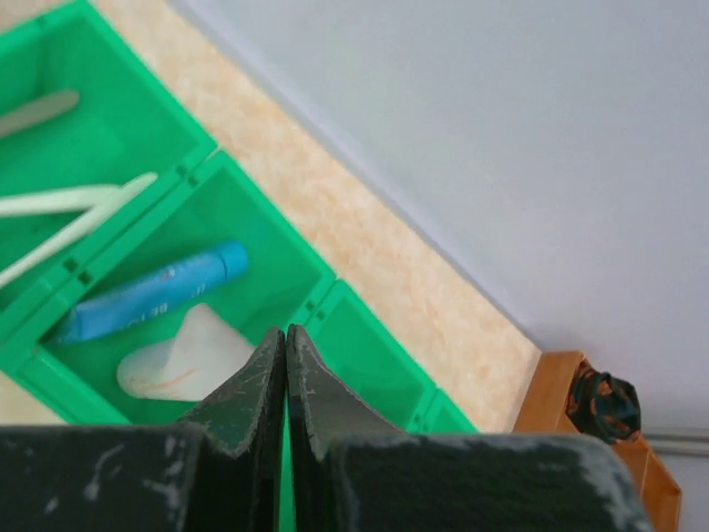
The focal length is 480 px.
Which half of the photo would a careless crop have to discard to lose the blue tube, left or right?

left

Moving the blue tube away from the photo's centre by pulling: which side is the puller on, right or left?

left

